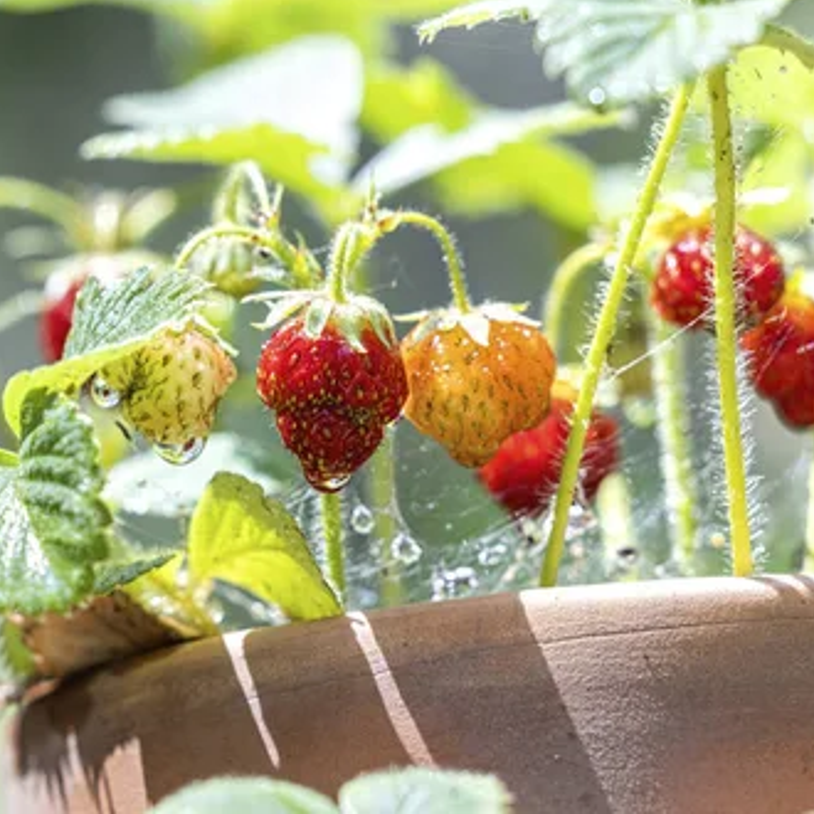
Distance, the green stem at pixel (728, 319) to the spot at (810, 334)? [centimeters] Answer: Around 3.7 cm, point to point.
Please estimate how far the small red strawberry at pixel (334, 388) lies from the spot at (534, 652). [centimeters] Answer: It comes to 3.3 cm.
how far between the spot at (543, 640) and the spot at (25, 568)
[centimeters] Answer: Just about 4.9 cm.
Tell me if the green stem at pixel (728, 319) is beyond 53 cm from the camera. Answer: No.
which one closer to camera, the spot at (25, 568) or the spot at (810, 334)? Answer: The spot at (25, 568) is the nearer one.
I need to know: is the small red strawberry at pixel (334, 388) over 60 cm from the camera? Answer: No.
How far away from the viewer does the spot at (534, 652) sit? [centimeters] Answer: Close to 25.6 cm.
